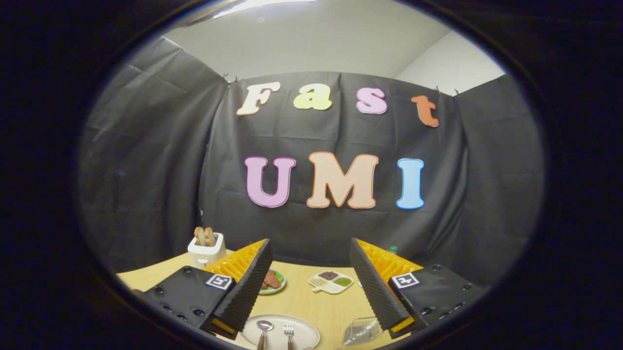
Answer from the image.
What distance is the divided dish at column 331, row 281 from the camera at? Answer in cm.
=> ~54.2 cm
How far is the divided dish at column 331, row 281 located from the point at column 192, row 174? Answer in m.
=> ~1.056 m
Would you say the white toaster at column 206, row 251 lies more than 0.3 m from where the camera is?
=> yes
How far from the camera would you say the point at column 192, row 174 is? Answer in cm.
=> ~81.9 cm
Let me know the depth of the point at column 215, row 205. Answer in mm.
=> ~848 mm
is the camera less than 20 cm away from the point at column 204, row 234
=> no
